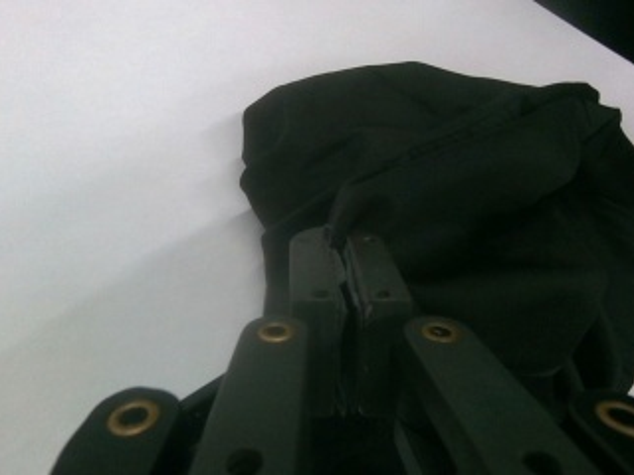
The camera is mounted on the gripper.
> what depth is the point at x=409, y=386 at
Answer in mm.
Somewhere near 72 mm.
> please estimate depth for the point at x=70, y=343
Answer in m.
Roughly 0.144 m.
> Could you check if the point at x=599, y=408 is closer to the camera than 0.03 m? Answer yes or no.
No.
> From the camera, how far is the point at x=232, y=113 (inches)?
It's 9.3 in away.
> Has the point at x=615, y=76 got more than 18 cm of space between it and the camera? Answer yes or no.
Yes.
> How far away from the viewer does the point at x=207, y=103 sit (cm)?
The point at x=207, y=103 sits about 23.4 cm away.
